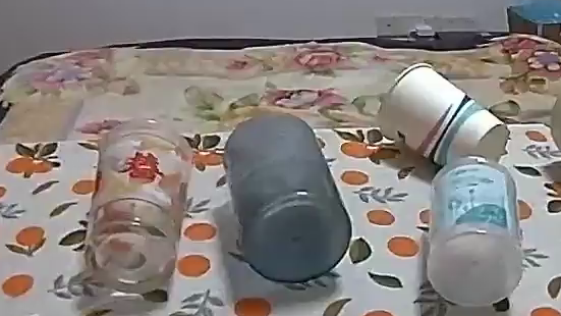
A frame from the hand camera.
Which of the two gets the smaller horizontal pixel coordinate, the paper cup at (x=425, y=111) or the grey-blue tumbler? the grey-blue tumbler
Reading the picture like a line of English text, which of the paper cup or the grey-blue tumbler would you reach last? the paper cup
In image coordinates where y increases downward, which object has the bigger y value: the grey-blue tumbler or the paper cup? the grey-blue tumbler
